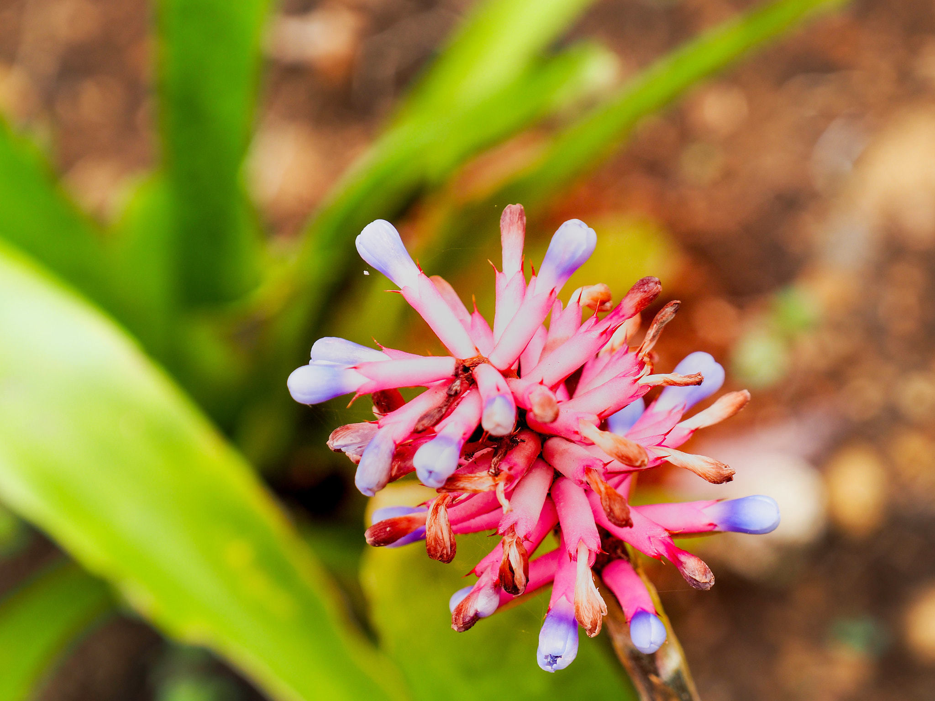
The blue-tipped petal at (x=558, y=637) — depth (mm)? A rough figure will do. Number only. 126
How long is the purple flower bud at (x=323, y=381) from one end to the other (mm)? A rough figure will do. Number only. 11
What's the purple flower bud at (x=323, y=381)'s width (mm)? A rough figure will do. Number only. 5
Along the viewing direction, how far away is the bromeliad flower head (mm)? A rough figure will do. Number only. 132
